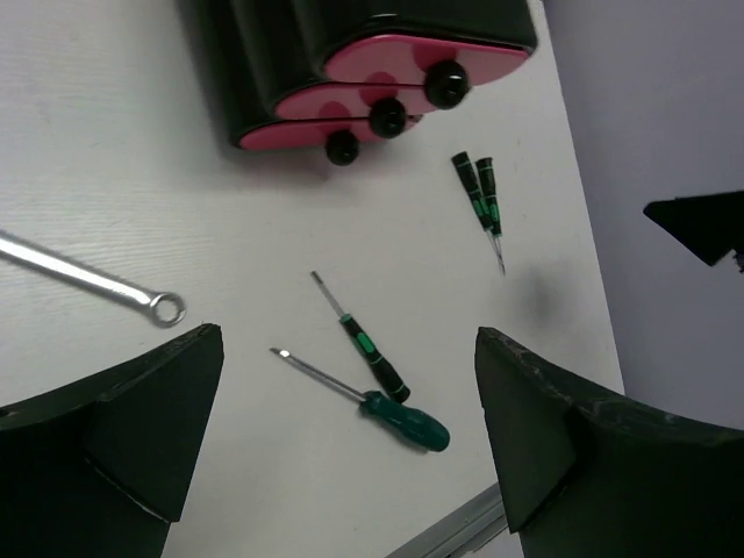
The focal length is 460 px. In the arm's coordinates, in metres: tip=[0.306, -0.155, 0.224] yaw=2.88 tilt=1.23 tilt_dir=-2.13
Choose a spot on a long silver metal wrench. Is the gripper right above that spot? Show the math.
Long silver metal wrench: at (19, 250)
Going straight down, the gripper lands at: (158, 364)
Error right in the picture ≈ -0.087 m
Error up in the picture ≈ 0.064 m
Picture right, in the arm's axes = (cos(yaw), sin(yaw)) = (cos(2.88), sin(2.88)) = (-0.966, 0.259)
Picture up, in the arm's axes = (-sin(yaw), cos(yaw)) = (-0.259, -0.966)
Move = error right × picture right + error up × picture up = -0.087 × (-0.966, 0.259) + 0.064 × (-0.259, -0.966) = (0.067, -0.084) m
Goal = tip + move = (0.306, -0.155) + (0.067, -0.084) = (0.373, -0.239) m
Distance to move = √(0.067² + (-0.084)²) = 0.107 m
Lined up (within 0.02 m)? 0.107 ≥ 0.02, so no
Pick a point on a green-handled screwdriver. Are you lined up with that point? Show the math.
Green-handled screwdriver: at (384, 371)
Going straight down, the gripper lands at: (158, 364)
Error right in the picture ≈ 0.192 m
Error up in the picture ≈ 0.002 m
Picture right, in the arm's axes = (cos(yaw), sin(yaw)) = (cos(2.88), sin(2.88)) = (-0.966, 0.259)
Picture up, in the arm's axes = (-sin(yaw), cos(yaw)) = (-0.259, -0.966)
Move = error right × picture right + error up × picture up = 0.192 × (-0.966, 0.259) + 0.002 × (-0.259, -0.966) = (-0.186, 0.048) m
Goal = tip + move = (0.306, -0.155) + (-0.186, 0.048) = (0.120, -0.107) m
Distance to move = √((-0.186)² + 0.048²) = 0.192 m
Lined up (within 0.02 m)? 0.192 ≥ 0.02, so no
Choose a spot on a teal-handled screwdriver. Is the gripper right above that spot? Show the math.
Teal-handled screwdriver: at (414, 424)
Going straight down, the gripper lands at: (158, 364)
Error right in the picture ≈ 0.219 m
Error up in the picture ≈ -0.046 m
Picture right, in the arm's axes = (cos(yaw), sin(yaw)) = (cos(2.88), sin(2.88)) = (-0.966, 0.259)
Picture up, in the arm's axes = (-sin(yaw), cos(yaw)) = (-0.259, -0.966)
Move = error right × picture right + error up × picture up = 0.219 × (-0.966, 0.259) + (-0.046) × (-0.259, -0.966) = (-0.200, 0.101) m
Goal = tip + move = (0.306, -0.155) + (-0.200, 0.101) = (0.106, -0.054) m
Distance to move = √((-0.200)² + 0.101²) = 0.224 m
Lined up (within 0.02 m)? 0.224 ≥ 0.02, so no
